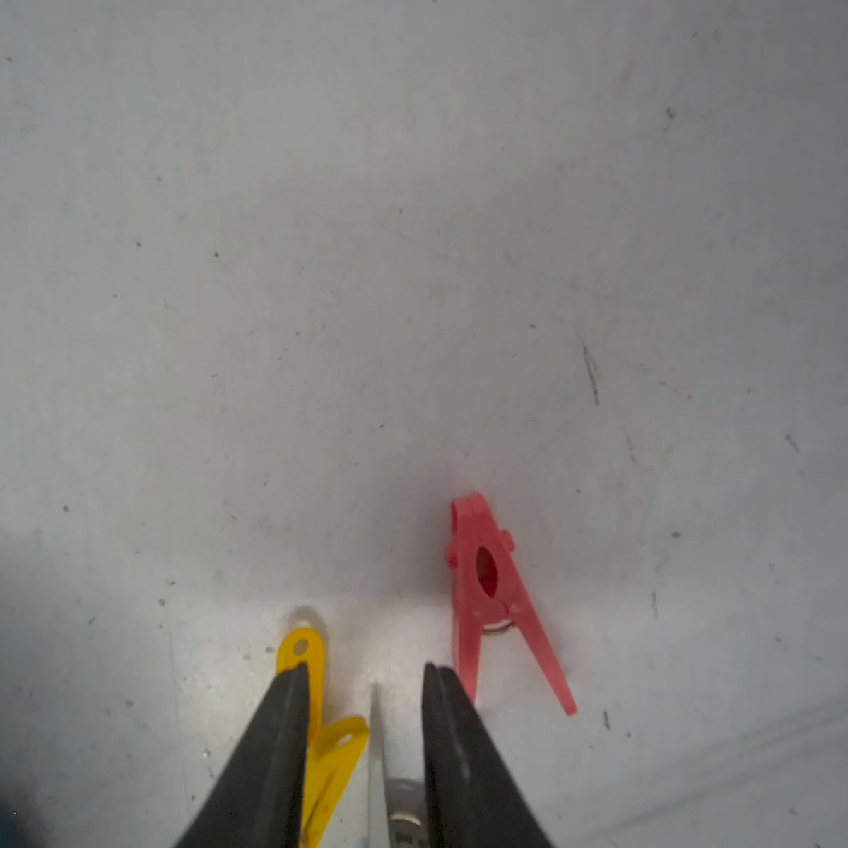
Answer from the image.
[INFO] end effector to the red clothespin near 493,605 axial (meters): 0.020
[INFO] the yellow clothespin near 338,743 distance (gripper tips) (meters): 0.027
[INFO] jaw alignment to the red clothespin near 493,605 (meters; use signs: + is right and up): (0.028, 0.002)
